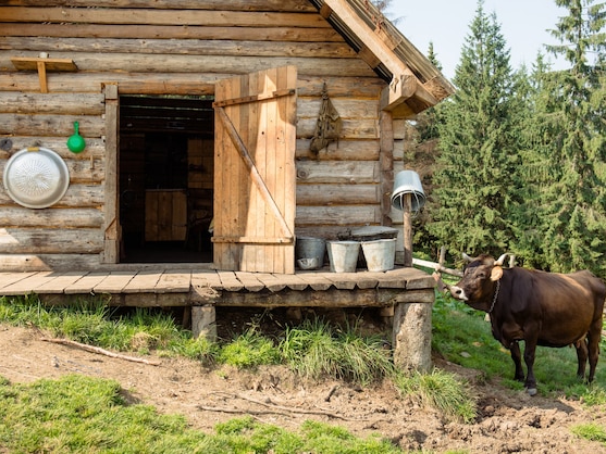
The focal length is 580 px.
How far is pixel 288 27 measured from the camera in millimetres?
7520

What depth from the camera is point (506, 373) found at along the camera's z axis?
7.38 metres

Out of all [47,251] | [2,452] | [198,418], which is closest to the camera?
[2,452]

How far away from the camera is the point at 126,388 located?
4986mm

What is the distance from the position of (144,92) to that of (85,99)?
72cm

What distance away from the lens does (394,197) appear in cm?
720

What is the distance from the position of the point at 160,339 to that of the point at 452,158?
25108 millimetres

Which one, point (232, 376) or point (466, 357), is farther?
point (466, 357)

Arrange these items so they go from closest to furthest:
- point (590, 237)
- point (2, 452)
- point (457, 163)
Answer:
point (2, 452), point (590, 237), point (457, 163)

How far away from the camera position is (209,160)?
13153mm

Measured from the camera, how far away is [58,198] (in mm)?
7175

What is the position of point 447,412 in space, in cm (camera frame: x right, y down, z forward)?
(144, 184, 570)

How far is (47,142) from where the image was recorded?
724 cm

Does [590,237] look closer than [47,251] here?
No

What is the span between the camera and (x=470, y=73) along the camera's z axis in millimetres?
29832

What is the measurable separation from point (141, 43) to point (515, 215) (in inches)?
887

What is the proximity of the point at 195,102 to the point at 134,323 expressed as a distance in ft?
22.8

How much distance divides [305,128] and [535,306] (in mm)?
3619

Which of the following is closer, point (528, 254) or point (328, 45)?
point (328, 45)

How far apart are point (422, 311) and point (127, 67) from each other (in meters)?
4.71

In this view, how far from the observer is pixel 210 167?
43.0ft

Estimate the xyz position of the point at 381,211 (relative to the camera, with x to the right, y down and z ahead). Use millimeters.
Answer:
(1041, -210, 7637)

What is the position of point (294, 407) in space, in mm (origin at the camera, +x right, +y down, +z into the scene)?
(-79, 1664, 5291)
